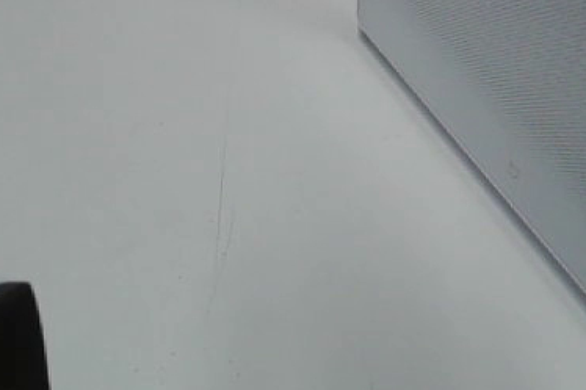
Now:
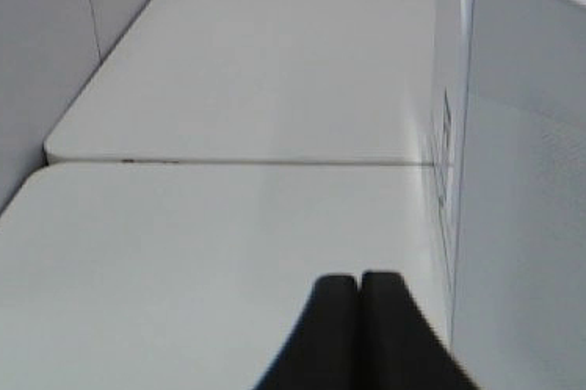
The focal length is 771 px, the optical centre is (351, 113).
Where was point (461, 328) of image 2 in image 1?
[364, 1]
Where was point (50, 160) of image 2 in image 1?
out of view
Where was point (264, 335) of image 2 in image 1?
[198, 16]
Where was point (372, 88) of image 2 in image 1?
out of view
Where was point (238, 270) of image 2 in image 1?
out of view
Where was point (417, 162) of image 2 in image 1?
out of view
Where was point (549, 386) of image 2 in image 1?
[428, 35]
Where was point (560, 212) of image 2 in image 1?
out of view
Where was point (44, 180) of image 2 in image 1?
out of view
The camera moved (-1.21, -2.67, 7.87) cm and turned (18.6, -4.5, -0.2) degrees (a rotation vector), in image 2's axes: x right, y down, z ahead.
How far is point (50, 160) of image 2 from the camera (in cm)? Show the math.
Match in image 1: out of view, so can't triangulate
Estimated depth ~ 69.1 cm
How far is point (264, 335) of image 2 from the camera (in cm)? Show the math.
Match in image 1: (198, 16)
Lens distortion: small
Without the rotation = (198, 16) rotated by (-18.6, 4.5, 0.2) degrees = (259, 268)
Disparity in y = 268 - 335 = -67 px
Pixels from centre = 268 - 113 = 155 px
Depth = (focal length * move down - pixels from centre * move ahead) / disparity = (771 * (-2.67) - 155 * 7.87) / (-67) = (-2058.57 - 1219.85) / (-67) = -3278.42 / (-67) = 48.9 cm
